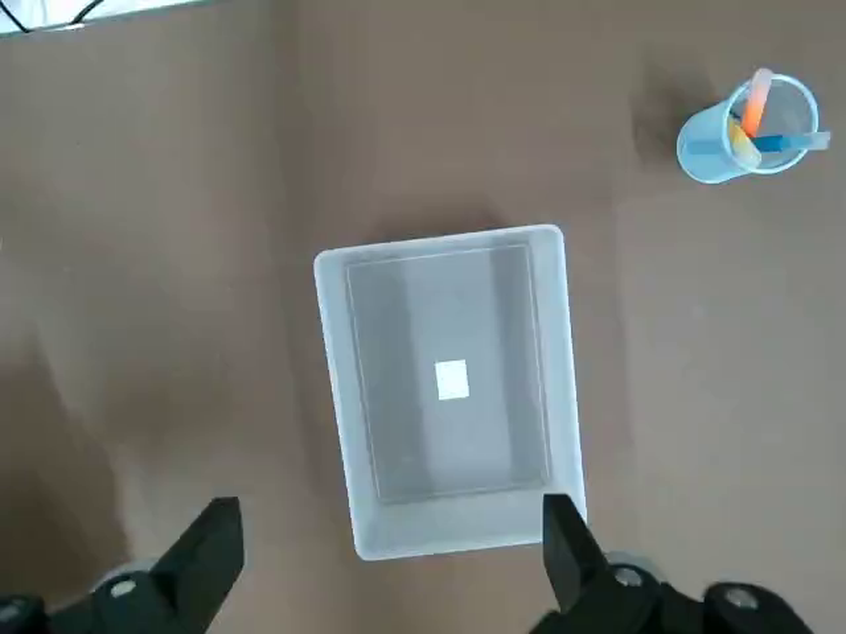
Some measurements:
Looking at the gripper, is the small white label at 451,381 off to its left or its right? Right, as far as I can tell.
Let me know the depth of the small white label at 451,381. Maybe 60.3 cm.
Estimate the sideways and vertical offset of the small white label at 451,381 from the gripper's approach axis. Move the gripper 3.8 cm to the right and 7.0 cm down.
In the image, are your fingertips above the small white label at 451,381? No.
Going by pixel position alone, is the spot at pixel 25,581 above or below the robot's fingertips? In the shot, the spot at pixel 25,581 is below the robot's fingertips.
